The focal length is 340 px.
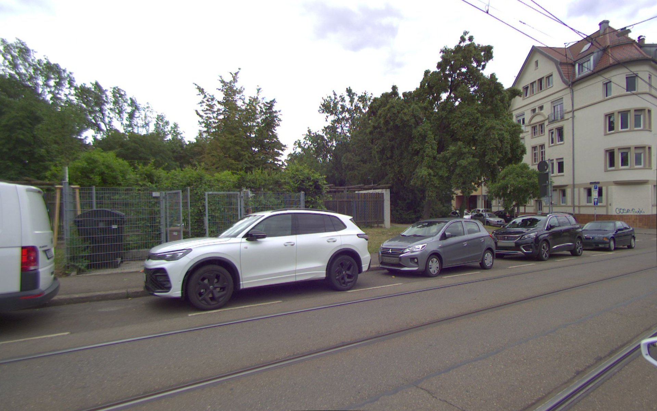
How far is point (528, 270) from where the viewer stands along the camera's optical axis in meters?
8.38

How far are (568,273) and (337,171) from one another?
60.4 meters

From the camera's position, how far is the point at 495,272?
8.07 m

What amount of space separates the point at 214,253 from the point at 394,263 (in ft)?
15.7

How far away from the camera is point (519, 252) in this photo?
14.0 meters

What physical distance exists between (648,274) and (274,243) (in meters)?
8.92

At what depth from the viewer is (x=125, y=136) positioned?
6166 centimetres

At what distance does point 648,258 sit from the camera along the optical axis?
1090 centimetres

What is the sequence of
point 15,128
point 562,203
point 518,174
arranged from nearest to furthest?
1. point 518,174
2. point 562,203
3. point 15,128

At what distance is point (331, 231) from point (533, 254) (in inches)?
353

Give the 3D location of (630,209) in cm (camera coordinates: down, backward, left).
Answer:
(14, -3126, -2778)

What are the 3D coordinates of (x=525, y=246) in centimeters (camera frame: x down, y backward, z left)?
(128, -1167, -674)

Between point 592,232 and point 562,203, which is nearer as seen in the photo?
point 592,232

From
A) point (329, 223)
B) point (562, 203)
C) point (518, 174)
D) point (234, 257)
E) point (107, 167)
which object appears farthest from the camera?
point (562, 203)

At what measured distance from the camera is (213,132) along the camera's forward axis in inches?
948

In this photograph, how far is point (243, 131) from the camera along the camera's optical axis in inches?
979

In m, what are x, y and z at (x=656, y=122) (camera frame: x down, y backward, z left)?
(-7.90, -32.60, -31.52)

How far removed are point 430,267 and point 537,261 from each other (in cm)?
391

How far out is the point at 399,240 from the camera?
28.3ft

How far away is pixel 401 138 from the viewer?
16.9m

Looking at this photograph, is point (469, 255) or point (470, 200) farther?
point (470, 200)

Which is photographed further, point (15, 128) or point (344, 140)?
point (344, 140)

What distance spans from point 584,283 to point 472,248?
294cm
